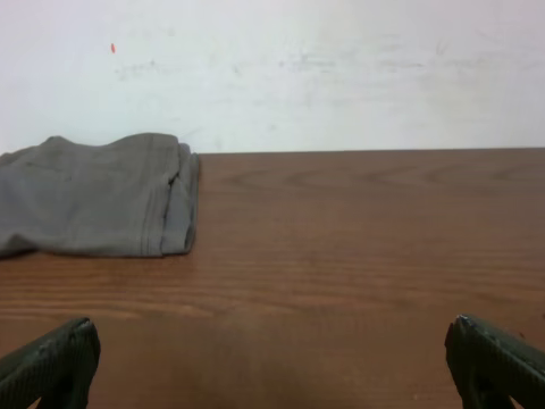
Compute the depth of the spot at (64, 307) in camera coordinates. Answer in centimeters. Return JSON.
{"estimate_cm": 33.1}
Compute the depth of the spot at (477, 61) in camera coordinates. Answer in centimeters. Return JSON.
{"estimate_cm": 53.4}
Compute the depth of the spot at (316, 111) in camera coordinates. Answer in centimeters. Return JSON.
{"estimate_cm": 56.4}
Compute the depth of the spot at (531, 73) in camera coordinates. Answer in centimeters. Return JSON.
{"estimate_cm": 54.5}
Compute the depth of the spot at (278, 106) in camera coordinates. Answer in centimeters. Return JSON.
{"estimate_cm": 55.6}
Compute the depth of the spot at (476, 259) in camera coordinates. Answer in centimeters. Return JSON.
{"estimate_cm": 38.1}
